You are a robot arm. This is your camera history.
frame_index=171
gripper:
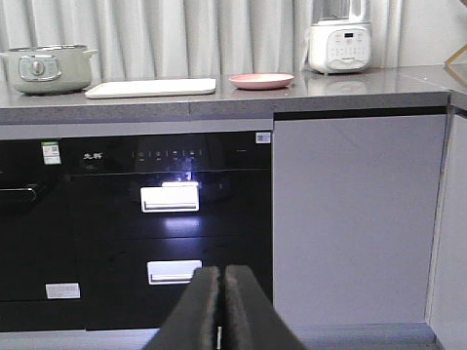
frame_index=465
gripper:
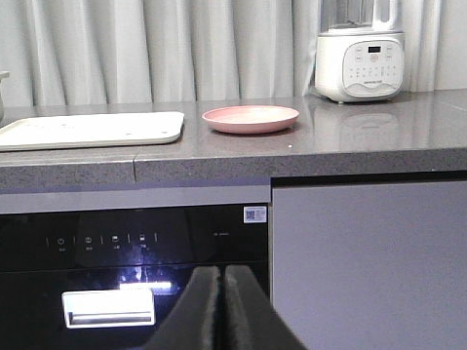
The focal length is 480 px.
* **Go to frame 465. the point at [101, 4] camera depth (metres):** 1.32
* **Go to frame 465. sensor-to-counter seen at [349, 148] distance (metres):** 0.81
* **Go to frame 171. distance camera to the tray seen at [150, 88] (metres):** 1.45
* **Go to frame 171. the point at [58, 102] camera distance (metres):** 1.33
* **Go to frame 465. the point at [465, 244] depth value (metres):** 0.85
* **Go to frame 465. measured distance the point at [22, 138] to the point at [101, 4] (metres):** 0.55
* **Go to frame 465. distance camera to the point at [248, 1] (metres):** 1.33
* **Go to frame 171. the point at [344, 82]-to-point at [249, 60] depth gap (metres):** 0.34
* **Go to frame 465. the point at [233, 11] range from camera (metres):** 1.32
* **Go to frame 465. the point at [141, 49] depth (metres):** 1.34
